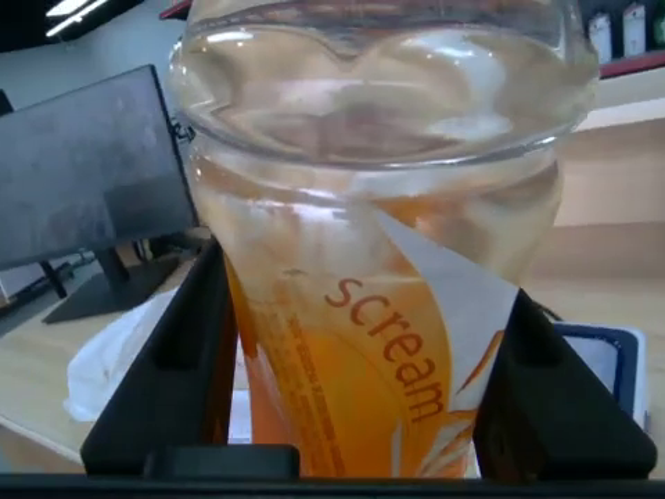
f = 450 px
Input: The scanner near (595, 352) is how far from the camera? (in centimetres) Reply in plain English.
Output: Around 33.2 centimetres.
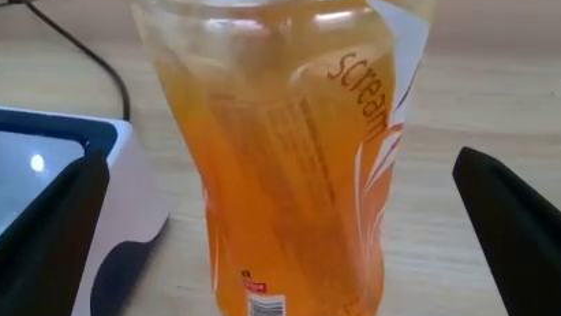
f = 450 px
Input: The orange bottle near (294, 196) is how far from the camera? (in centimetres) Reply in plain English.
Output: Around 11.2 centimetres.
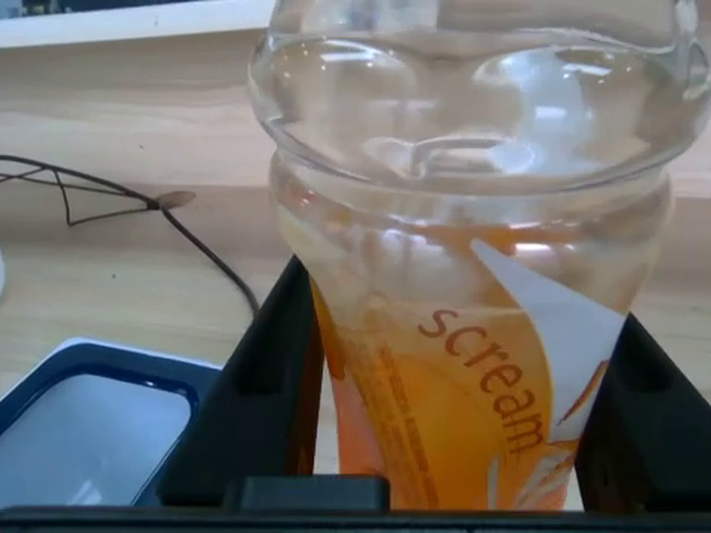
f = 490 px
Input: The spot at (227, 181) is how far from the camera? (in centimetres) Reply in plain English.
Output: Around 52.7 centimetres.
